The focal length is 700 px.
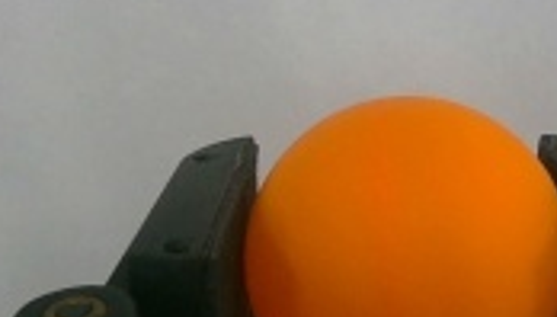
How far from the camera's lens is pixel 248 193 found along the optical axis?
0.101m

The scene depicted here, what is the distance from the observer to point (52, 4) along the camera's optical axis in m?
0.154

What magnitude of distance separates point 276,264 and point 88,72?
80mm

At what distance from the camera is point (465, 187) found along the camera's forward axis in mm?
80

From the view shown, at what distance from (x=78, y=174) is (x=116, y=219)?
13 millimetres

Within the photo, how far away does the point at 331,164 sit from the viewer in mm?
86

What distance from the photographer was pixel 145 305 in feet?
0.255

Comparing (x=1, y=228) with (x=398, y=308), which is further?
(x=1, y=228)

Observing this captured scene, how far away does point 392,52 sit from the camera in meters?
0.137

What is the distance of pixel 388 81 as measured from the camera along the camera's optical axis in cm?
13.6

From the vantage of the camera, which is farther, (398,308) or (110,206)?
(110,206)

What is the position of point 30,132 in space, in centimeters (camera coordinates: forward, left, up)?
(15.0, 5.1, 0.5)

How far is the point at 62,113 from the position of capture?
0.149 meters

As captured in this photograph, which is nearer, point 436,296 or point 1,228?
point 436,296

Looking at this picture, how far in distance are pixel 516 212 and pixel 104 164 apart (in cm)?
9.1

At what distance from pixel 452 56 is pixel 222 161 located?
0.057 metres

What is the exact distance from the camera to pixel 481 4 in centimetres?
13.5

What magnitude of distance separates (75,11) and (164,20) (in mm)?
20

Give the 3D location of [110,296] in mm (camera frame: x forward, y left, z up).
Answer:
(77, 18, -15)

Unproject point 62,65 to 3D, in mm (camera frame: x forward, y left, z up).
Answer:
(151, 44, 19)

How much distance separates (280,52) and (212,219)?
0.211 feet
